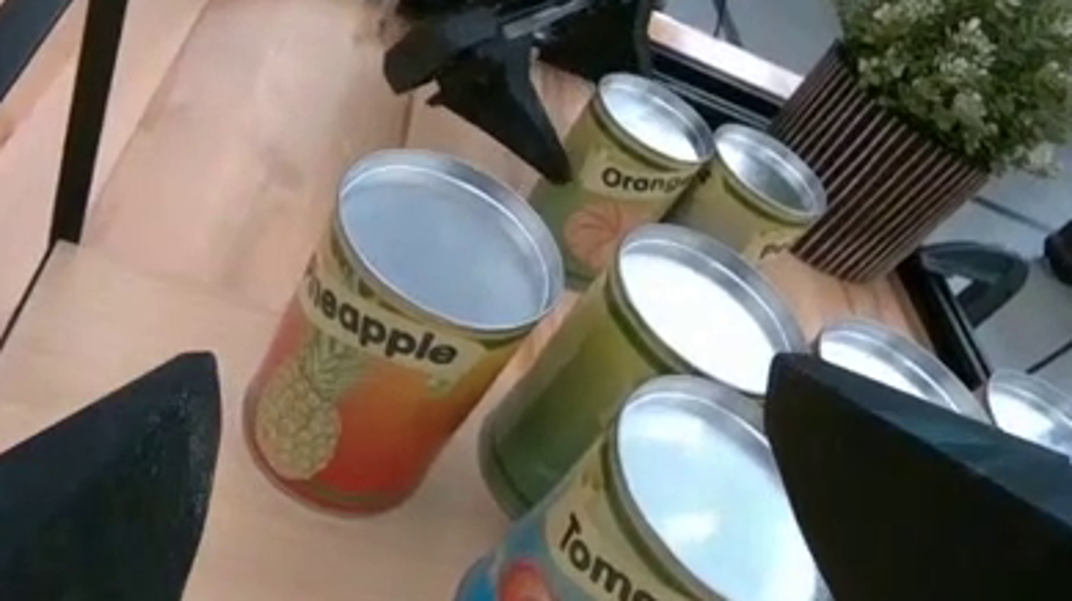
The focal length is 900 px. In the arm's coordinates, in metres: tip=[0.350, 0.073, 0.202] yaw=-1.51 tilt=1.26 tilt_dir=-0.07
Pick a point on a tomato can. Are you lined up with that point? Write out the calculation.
Tomato can: at (654, 530)
Going straight down, the gripper lands: below the picture
Error right in the picture ~ 0.078 m
Error up in the picture ~ 0.042 m
Picture right, in the arm's axes = (cos(yaw), sin(yaw)) = (cos(-1.51), sin(-1.51)) = (0.061, -0.998)
Picture up, in the arm's axes = (-sin(yaw), cos(yaw)) = (0.998, 0.061)
Move = error right * picture right + error up * picture up = 0.078 * (0.061, -0.998) + 0.042 * (0.998, 0.061) = (0.047, -0.075) m
Goal = tip + move = (0.350, 0.073) + (0.047, -0.075) = (0.397, -0.002) m
Length of the move = sqrt(0.047**2 + (-0.075)**2) = 0.089 m
Lined up (within 0.02 m)? 0.089 >= 0.02, so no
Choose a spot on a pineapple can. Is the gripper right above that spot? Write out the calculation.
Pineapple can: at (387, 326)
Going straight down, the gripper lands: below the picture
Error right in the picture ~ 0.015 m
Error up in the picture ~ 0.096 m
Picture right, in the arm's axes = (cos(yaw), sin(yaw)) = (cos(-1.51), sin(-1.51)) = (0.061, -0.998)
Picture up, in the arm's axes = (-sin(yaw), cos(yaw)) = (0.998, 0.061)
Move = error right * picture right + error up * picture up = 0.015 * (0.061, -0.998) + 0.096 * (0.998, 0.061) = (0.097, -0.009) m
Goal = tip + move = (0.350, 0.073) + (0.097, -0.009) = (0.447, 0.064) m
Length of the move = sqrt(0.097**2 + (-0.009)**2) = 0.097 m
Lined up (within 0.02 m)? 0.097 >= 0.02, so no
